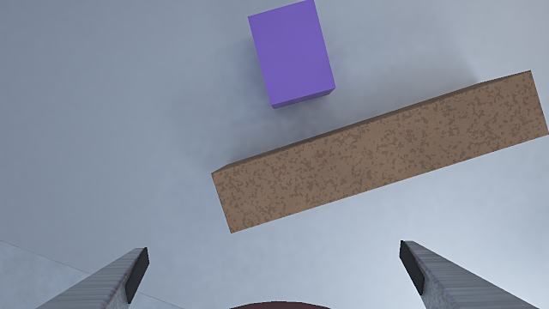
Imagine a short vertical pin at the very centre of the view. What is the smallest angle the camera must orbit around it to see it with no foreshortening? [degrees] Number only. 86
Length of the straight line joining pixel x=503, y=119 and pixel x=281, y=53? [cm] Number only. 16.6
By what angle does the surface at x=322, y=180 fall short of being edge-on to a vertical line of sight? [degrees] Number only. 90
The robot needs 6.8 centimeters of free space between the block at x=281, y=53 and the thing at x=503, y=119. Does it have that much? No
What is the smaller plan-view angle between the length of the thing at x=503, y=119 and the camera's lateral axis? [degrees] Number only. 18
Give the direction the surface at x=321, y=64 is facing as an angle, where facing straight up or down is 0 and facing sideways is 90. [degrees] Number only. 0
